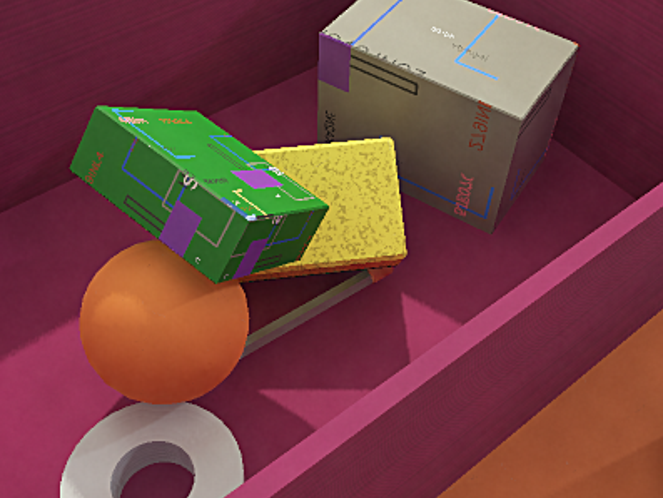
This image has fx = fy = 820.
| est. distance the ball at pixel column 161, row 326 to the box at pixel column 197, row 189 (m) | 0.052 |
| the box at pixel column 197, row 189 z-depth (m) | 0.295 |
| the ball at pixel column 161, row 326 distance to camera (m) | 0.303 |
